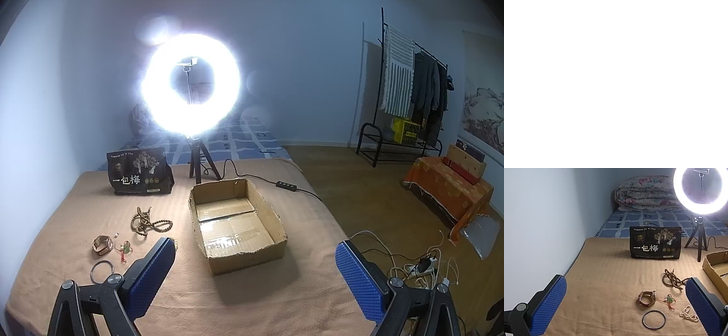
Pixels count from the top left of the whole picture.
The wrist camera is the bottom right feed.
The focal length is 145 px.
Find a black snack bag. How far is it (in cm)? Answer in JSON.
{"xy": [656, 243], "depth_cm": 64.6}
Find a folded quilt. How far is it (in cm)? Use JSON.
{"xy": [645, 194], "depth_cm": 132.8}
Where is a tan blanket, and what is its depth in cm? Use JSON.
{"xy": [601, 322], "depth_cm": 37.9}
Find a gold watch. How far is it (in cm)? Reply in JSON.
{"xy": [647, 298], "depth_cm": 45.8}
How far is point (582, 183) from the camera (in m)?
0.774
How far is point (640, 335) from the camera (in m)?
0.332
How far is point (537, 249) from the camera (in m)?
0.443
